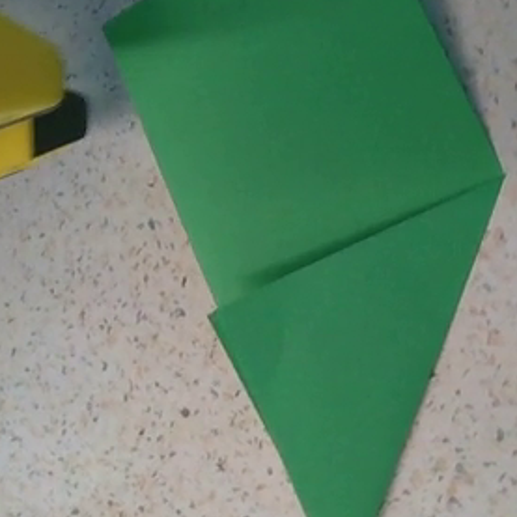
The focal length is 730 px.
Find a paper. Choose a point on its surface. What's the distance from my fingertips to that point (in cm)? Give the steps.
Where the fingertips would meet: pixel (306, 482), depth ≈ 9.3 cm
Paper: pixel (312, 183), depth ≈ 23.1 cm
Ahead = object depth - fingertip depth = 23.1 - 9.3 = 13.8 cm
Right of the fingertips ≈ 0.4 cm
Down from the fingertips ≈ -4.3 cm
Distance = sqrt(ahead^2 + right^2 + down^2) = sqrt(13.8^2 + 0.4^2 + (-4.3)^2) = 14.5 cm
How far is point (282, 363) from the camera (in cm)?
22.5
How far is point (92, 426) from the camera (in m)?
0.29
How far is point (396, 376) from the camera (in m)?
0.22
